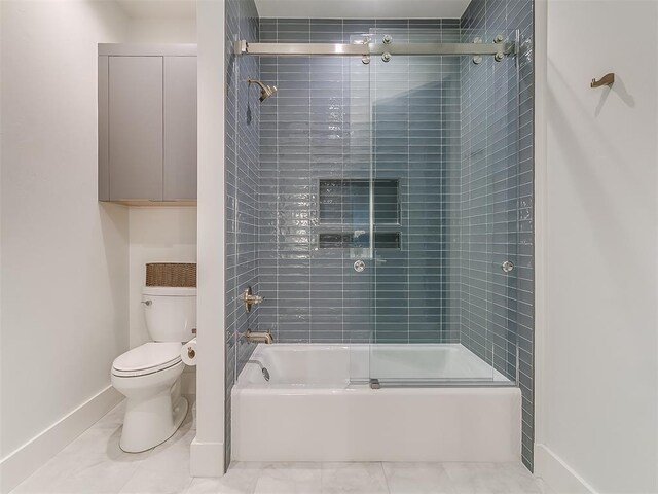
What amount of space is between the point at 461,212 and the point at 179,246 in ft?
6.26

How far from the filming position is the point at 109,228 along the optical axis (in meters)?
2.43

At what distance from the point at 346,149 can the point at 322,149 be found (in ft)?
0.59

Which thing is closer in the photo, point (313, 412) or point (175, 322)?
point (313, 412)

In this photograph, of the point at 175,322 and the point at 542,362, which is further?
the point at 175,322

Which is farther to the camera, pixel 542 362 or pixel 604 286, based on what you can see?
pixel 542 362

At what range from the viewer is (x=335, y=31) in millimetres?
2689

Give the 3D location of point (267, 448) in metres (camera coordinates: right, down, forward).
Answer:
(-0.31, 1.00, 1.82)

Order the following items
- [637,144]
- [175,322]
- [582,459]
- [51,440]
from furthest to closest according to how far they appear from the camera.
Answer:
[175,322] > [51,440] > [582,459] > [637,144]

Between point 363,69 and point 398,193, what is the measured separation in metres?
1.00

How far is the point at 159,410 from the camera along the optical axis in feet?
6.61

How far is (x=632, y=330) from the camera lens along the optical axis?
128 centimetres

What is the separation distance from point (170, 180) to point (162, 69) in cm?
69

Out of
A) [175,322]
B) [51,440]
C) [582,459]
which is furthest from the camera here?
[175,322]

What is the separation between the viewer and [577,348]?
1543 millimetres

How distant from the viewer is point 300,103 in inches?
104

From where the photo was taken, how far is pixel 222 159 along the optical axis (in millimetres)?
1767

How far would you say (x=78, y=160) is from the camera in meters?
2.15

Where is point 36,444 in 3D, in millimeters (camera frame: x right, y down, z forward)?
(-1423, 958, 1776)

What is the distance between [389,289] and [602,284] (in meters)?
0.95

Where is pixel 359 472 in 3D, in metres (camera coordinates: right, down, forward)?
(0.14, 1.08, 1.74)

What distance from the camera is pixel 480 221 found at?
6.53 feet

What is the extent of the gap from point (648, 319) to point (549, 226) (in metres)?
0.59
